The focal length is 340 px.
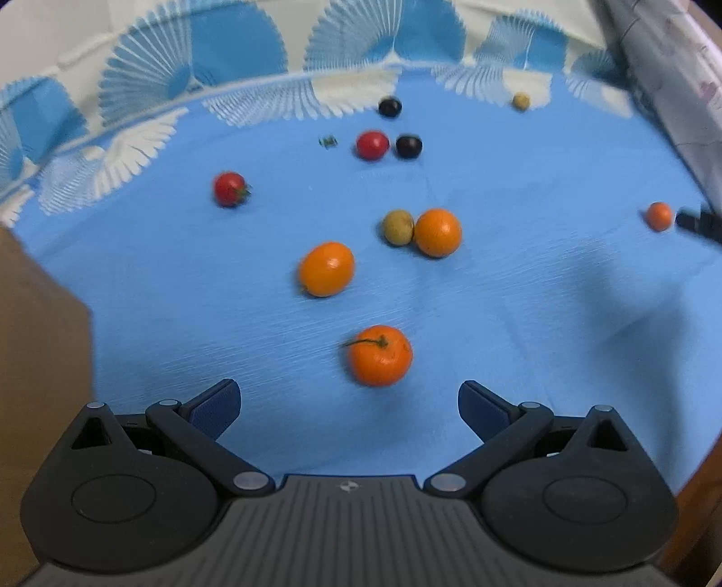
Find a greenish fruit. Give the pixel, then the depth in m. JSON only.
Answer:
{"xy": [398, 227], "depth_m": 0.253}

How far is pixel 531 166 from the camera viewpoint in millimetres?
315

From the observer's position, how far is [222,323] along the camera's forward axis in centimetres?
22.9

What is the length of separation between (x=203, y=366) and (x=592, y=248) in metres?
0.356

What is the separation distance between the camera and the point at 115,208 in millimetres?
285

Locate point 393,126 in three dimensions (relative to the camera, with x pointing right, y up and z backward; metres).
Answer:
(0.046, 0.195, -0.336)

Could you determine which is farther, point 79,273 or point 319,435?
point 79,273

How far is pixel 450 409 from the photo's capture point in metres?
0.201

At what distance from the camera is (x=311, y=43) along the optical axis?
365mm

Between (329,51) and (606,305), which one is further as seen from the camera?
(329,51)

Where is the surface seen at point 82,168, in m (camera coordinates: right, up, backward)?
(-0.372, 0.184, -0.325)

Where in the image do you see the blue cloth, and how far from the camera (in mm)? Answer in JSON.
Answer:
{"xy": [519, 316], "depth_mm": 231}

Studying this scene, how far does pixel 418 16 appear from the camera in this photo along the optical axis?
36.2cm

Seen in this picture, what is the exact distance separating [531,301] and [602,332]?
0.245ft

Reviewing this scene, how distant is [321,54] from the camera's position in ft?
1.258

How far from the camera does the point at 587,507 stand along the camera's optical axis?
43mm

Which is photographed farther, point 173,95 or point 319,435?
point 173,95

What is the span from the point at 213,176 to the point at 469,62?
0.464 metres

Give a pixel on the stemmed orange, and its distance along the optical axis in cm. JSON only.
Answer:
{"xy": [380, 356], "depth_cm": 19.2}

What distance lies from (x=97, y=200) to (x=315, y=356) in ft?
1.049
